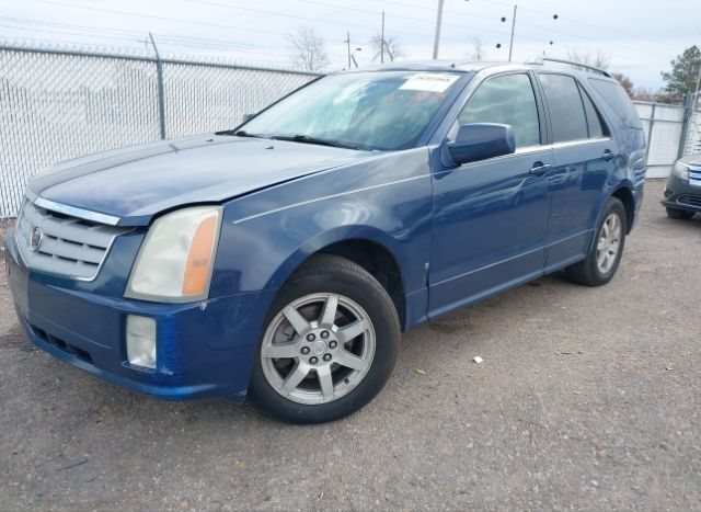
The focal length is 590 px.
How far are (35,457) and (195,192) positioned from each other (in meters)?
1.31

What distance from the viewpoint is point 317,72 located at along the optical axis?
9078mm

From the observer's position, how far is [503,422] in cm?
286

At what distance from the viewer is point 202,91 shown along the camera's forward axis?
7941 millimetres

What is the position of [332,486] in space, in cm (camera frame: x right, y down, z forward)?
(-7, 92, 237)

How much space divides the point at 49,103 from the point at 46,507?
5.90 meters

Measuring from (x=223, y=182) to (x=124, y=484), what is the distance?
1.28 meters

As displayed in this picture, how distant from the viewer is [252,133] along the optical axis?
3.94 meters

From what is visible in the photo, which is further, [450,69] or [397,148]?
[450,69]

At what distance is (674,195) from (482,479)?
7.36m

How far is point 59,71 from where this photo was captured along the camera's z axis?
6898 millimetres

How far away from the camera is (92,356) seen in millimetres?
2420

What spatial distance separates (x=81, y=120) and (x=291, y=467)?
6.06m

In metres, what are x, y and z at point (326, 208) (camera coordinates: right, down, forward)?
(-0.10, -0.21, 2.62)

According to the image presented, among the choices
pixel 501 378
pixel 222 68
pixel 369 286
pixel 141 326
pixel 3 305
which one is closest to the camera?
pixel 141 326

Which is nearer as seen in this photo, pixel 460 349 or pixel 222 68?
pixel 460 349

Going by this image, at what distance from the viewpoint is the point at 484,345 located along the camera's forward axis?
380 centimetres

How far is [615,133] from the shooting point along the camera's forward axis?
15.9 ft

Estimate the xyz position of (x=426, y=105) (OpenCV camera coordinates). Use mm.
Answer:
(433, -854, 3377)

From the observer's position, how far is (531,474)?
8.09ft

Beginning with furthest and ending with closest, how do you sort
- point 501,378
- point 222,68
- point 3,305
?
point 222,68, point 3,305, point 501,378

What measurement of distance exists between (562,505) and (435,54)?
99.5ft

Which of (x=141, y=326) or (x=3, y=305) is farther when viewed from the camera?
(x=3, y=305)
